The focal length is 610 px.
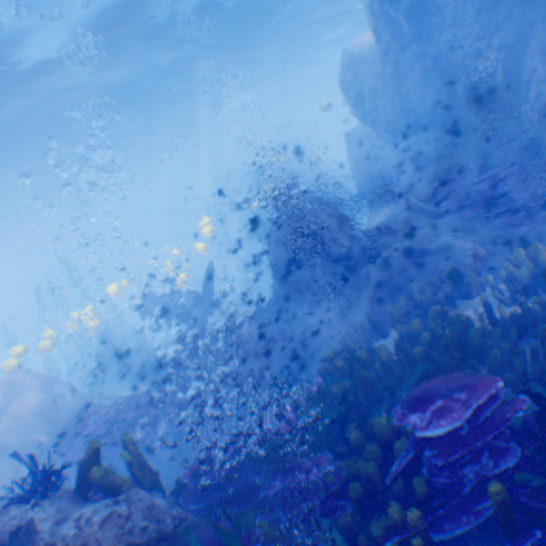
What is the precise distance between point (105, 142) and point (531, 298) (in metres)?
29.5

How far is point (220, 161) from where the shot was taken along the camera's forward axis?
50.1 meters

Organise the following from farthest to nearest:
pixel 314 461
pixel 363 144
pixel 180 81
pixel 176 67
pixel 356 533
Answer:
pixel 180 81, pixel 176 67, pixel 363 144, pixel 314 461, pixel 356 533

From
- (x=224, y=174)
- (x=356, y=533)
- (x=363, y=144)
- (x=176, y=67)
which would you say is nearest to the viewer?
(x=356, y=533)

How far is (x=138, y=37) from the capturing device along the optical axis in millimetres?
21703

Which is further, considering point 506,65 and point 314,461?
point 506,65

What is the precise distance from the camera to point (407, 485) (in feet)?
19.4

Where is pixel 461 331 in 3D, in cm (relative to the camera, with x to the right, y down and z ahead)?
(255, 75, 843)

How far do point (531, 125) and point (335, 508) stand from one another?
10054 millimetres

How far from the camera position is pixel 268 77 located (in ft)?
126

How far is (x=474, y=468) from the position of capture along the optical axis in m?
5.40

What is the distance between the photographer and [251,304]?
36856 mm

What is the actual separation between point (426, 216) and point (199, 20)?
13030 millimetres

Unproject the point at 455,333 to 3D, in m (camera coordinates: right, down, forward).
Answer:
(2.46, 0.78, 8.40)

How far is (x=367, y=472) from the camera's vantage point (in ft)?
18.9

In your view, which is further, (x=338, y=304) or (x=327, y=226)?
(x=327, y=226)

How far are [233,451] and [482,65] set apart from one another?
1116 centimetres

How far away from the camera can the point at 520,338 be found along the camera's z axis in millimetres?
8712

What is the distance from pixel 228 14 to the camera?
23.9 m

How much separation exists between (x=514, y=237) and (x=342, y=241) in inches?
205

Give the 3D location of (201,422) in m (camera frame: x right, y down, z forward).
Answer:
(-1.86, 3.81, 16.18)

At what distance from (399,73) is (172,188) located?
52807 mm

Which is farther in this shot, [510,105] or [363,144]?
[363,144]
